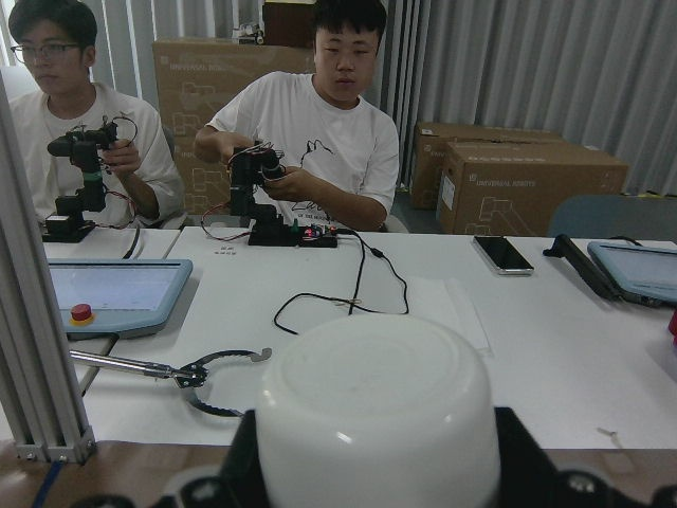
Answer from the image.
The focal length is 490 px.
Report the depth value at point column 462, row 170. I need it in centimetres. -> ~261.1 centimetres
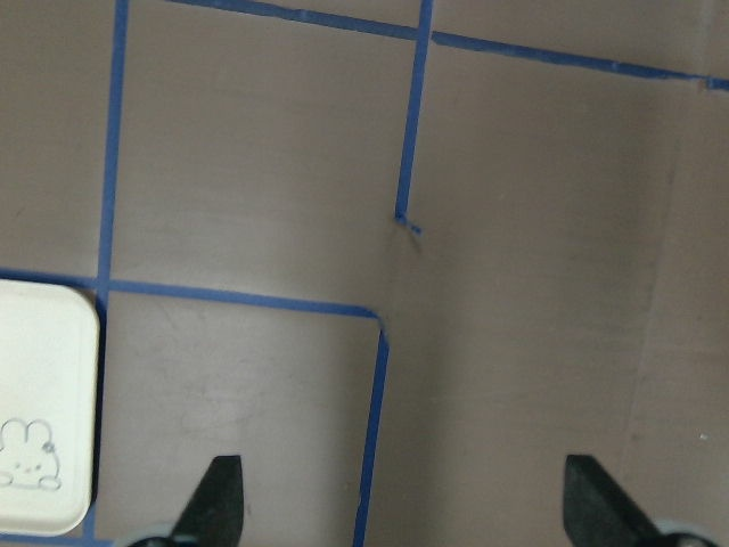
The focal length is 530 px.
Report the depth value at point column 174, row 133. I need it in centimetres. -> ~43.0 centimetres
